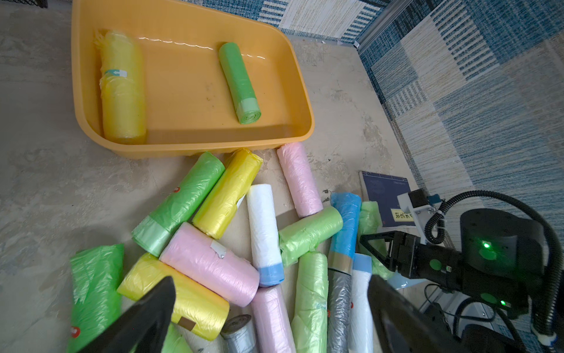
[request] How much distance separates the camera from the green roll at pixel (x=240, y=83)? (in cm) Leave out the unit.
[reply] 36.0
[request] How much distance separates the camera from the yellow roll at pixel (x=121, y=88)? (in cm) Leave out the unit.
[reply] 26.5
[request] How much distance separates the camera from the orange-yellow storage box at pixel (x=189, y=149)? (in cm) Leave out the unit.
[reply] 26.4
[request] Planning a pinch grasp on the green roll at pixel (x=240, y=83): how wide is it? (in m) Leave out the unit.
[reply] 0.042
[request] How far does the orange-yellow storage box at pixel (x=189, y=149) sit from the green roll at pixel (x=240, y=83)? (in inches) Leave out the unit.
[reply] 6.5
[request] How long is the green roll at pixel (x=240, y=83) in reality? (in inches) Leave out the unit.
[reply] 6.0
